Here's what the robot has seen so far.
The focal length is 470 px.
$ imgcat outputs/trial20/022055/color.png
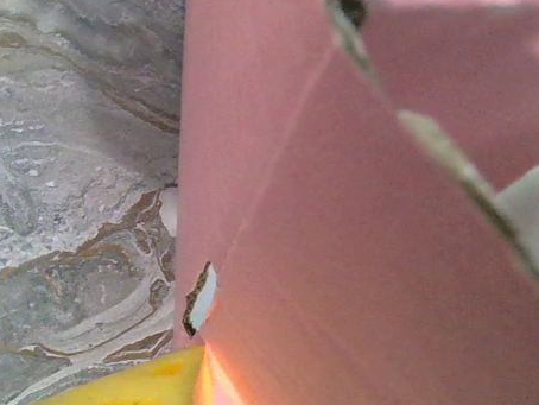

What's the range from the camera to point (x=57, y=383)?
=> 14.1cm.
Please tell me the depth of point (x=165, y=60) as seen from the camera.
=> 20.1cm.
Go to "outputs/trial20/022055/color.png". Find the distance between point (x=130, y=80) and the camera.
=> 18.9cm.
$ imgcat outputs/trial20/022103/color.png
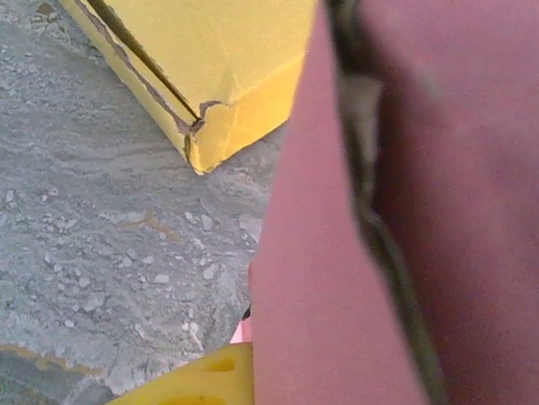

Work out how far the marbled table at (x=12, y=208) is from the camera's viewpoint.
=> 15.0cm.
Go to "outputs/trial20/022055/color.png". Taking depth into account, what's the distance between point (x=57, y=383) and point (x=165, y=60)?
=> 13.4cm.
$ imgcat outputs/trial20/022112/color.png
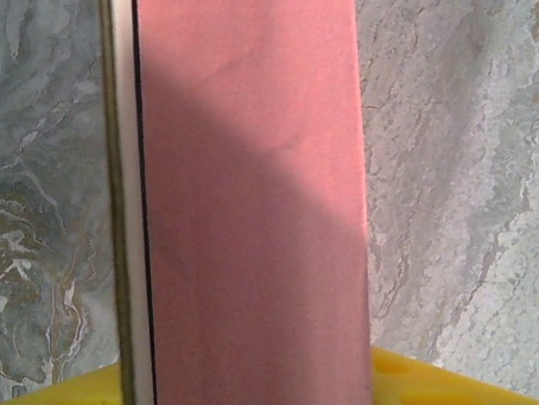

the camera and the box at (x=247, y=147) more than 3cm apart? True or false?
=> True.
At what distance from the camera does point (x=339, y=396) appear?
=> 6.1cm.
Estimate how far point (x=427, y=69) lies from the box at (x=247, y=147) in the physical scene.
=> 15.7cm.
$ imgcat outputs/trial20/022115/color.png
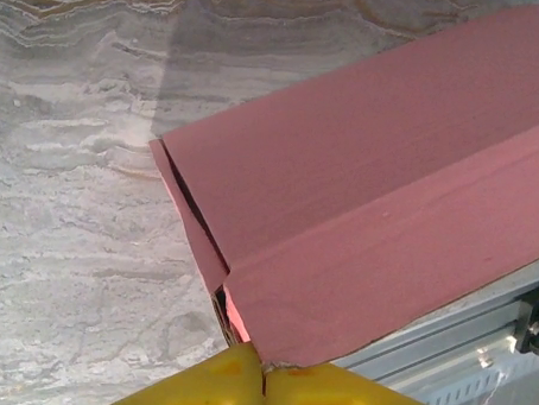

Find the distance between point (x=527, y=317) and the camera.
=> 40.1cm.
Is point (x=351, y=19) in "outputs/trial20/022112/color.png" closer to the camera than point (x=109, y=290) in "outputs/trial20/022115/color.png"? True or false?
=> True.
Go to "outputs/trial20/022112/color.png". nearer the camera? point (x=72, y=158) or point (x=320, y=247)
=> Point (x=320, y=247).
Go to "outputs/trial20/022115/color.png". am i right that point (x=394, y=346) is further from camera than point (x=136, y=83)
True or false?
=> True.
